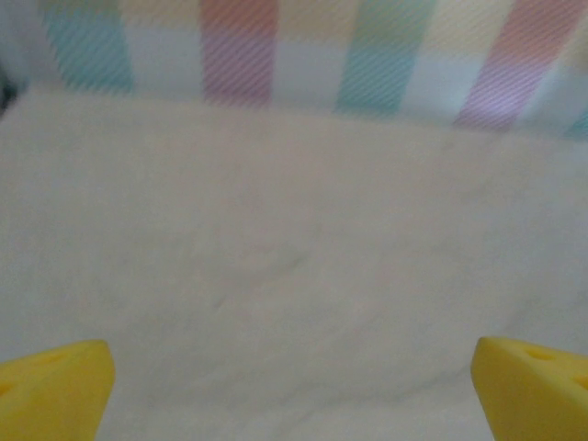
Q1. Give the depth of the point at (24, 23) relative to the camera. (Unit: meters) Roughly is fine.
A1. around 0.40 m

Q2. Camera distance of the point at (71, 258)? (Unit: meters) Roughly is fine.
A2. around 0.28 m

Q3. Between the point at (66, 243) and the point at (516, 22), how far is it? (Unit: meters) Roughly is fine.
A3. around 0.52 m

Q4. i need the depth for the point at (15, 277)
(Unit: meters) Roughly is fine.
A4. around 0.26 m

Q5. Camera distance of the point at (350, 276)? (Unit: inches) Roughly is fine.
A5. around 12 in

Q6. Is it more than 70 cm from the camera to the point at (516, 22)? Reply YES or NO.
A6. NO

